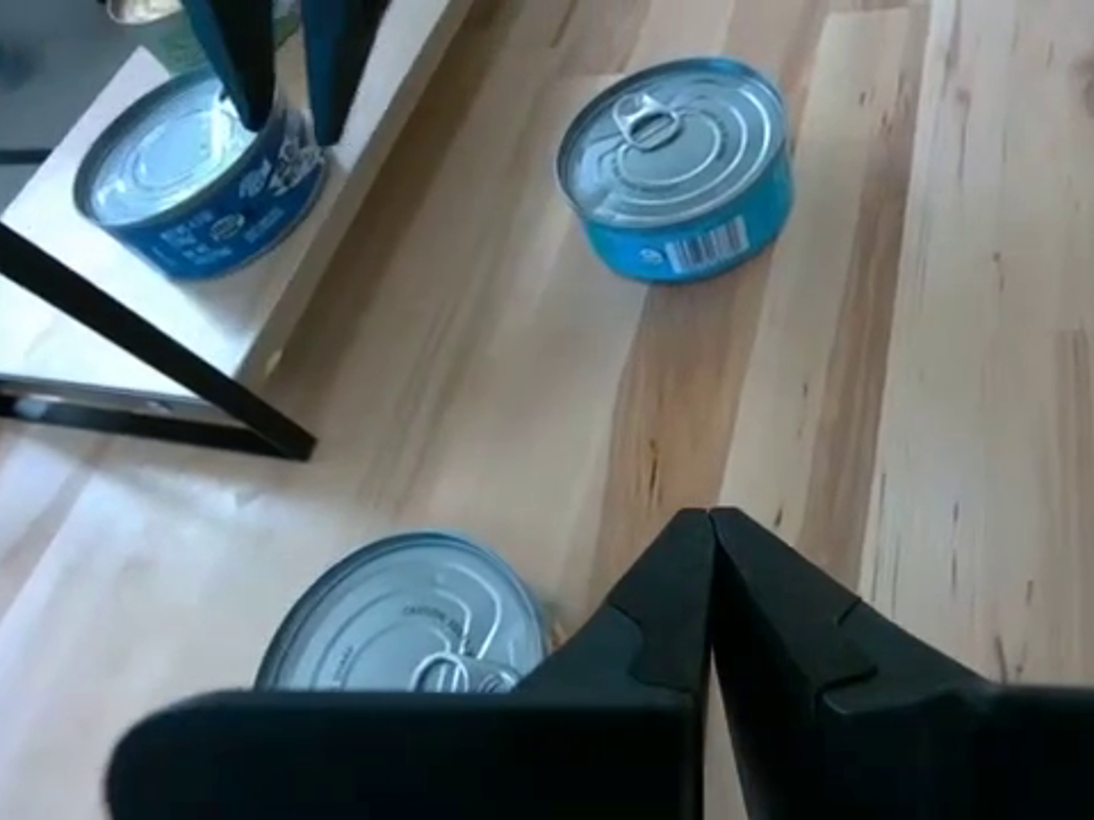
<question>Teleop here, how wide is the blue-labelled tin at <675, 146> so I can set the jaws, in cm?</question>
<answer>Around 7.9 cm across.</answer>
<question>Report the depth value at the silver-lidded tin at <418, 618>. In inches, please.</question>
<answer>That's 7.9 in.</answer>
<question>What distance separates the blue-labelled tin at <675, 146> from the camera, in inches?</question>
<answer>Its depth is about 10.3 in.</answer>
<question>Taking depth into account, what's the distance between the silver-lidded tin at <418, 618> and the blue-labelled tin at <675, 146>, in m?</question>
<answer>Roughly 0.179 m.</answer>
